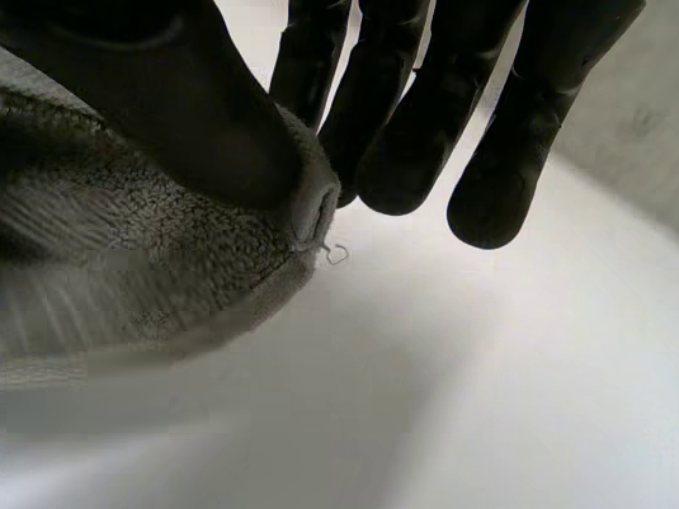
Prompt: Estimate depth: point x=586, y=187. No need to be exact.
Response: The distance from the camera to point x=586, y=187 is 0.51 metres.

Prompt: Estimate the camera's range to point x=545, y=192. No need to be exact.
Response: In camera coordinates, point x=545, y=192 has a depth of 0.43 metres.

Prompt: Based on this photo, what's the distance between point x=606, y=229 and point x=641, y=18? No need to be exact.
Response: Point x=606, y=229 and point x=641, y=18 sit about 0.23 metres from each other.

Prompt: What distance is point x=661, y=177 from the camera at? No need to be exact.
Response: The depth of point x=661, y=177 is 0.50 metres.

Prompt: Would point x=641, y=18 be more than 0.3 metres from the camera in this shot?
Response: yes

